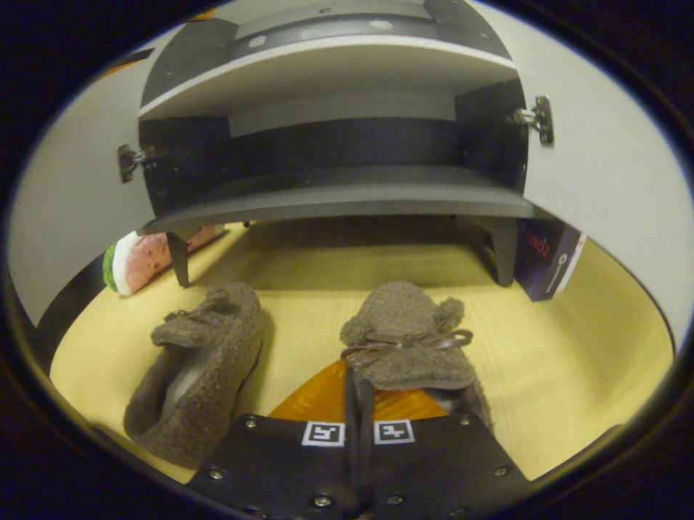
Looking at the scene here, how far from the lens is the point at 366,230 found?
0.42m

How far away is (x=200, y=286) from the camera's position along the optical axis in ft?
1.00

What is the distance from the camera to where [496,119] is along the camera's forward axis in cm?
20.1

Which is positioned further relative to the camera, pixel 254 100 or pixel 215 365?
pixel 254 100

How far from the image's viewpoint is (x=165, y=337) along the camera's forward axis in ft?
0.39

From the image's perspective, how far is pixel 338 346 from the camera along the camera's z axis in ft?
0.66

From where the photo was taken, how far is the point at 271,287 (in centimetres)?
28.9

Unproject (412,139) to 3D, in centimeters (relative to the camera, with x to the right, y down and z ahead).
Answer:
(13.0, -27.9, 39.9)

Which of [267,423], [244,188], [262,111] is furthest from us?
[262,111]

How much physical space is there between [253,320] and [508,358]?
0.784 feet

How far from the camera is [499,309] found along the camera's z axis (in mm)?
214

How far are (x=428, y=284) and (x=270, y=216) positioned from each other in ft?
0.65

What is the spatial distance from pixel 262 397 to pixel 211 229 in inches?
16.86

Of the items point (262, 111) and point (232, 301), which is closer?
point (232, 301)

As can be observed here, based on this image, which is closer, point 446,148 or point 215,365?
point 215,365

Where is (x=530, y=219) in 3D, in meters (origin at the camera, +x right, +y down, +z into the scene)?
(0.218, -0.056, 0.209)

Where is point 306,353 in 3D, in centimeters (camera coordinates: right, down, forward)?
(-3.8, 9.8, 19.6)

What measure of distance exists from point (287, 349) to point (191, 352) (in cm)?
9.3

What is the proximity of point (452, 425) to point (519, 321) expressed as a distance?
0.665 feet

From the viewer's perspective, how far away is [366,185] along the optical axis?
0.794 feet

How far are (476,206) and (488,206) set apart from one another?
0.042 feet

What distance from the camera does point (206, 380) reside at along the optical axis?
112mm

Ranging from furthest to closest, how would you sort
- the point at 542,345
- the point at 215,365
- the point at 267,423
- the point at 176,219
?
the point at 176,219, the point at 542,345, the point at 215,365, the point at 267,423
